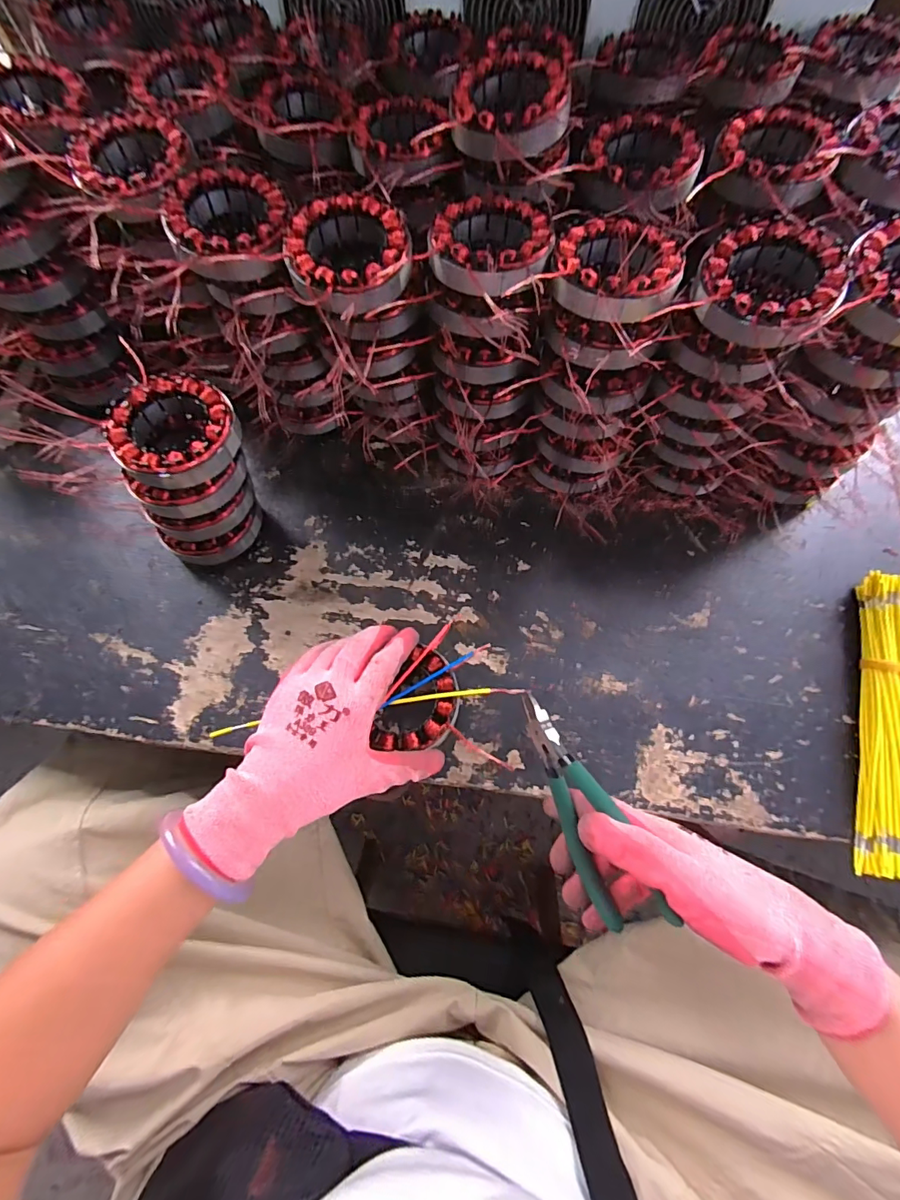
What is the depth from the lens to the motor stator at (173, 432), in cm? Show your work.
Edges: (104, 431), (240, 431)
True size across the line of sight ≈ 10.3 cm
Apparent size = 240 − 104 = 136 px
Focal length ≈ 470 px
Depth = focal length × true size / apparent size = 470 × 10.3 / 136 = 35.6 cm
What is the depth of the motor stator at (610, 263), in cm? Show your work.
Edges: (552, 263), (684, 263)
True size across the line of sight ≈ 9.3 cm
Apparent size = 684 − 552 = 132 px
Depth = focal length × true size / apparent size = 470 × 9.3 / 132 = 33.1 cm
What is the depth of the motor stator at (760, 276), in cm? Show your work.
Edges: (692, 283), (848, 282)
True size across the line of sight ≈ 10.5 cm
Apparent size = √((848 − 692)² + (283 − 282)²) = 156 px
Depth = focal length × true size / apparent size = 470 × 10.5 / 156 = 31.6 cm
